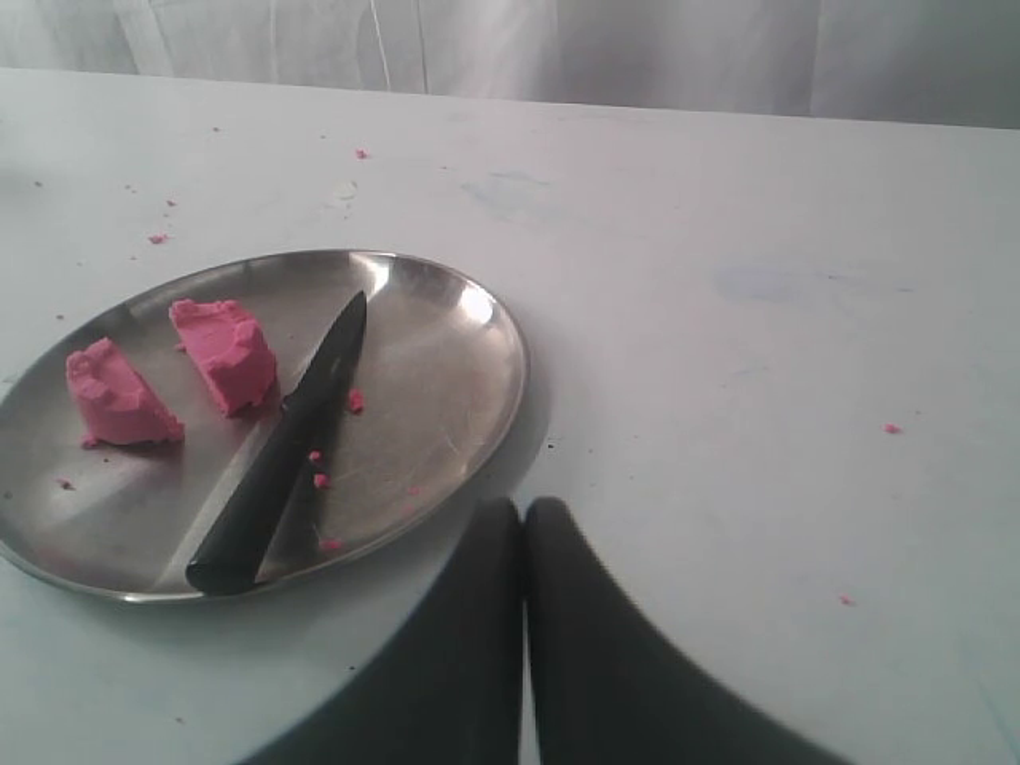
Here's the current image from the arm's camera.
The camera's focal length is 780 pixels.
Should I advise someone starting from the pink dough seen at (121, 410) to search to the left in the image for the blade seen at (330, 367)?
no

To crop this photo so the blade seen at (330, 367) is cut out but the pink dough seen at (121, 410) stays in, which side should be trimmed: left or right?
right

